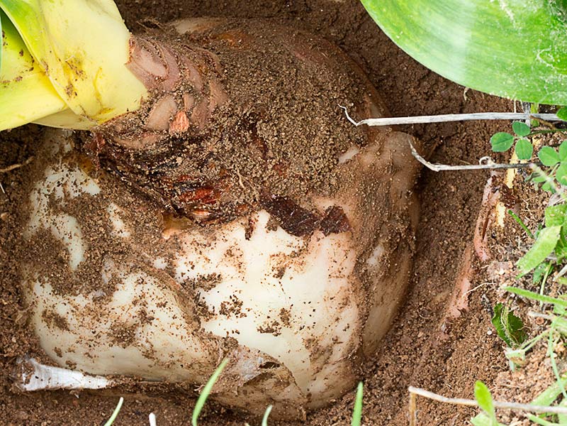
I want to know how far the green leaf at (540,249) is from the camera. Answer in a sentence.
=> From the look of it, the green leaf at (540,249) is 36.6 centimeters from the camera.
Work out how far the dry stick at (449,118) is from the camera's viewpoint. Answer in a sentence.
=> The distance between the lens and the dry stick at (449,118) is 38.8 centimeters.
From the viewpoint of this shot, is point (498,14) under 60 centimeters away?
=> yes
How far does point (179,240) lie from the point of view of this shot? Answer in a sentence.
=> Measured from the camera, point (179,240) is 44.0 centimeters away.
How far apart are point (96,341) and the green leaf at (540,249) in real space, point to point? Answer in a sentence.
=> The green leaf at (540,249) lies at a distance from point (96,341) of about 19.7 centimeters.
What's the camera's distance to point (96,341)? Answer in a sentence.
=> The depth at point (96,341) is 46.0 centimeters.
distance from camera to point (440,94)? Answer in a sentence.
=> The distance from the camera to point (440,94) is 50.3 centimeters.
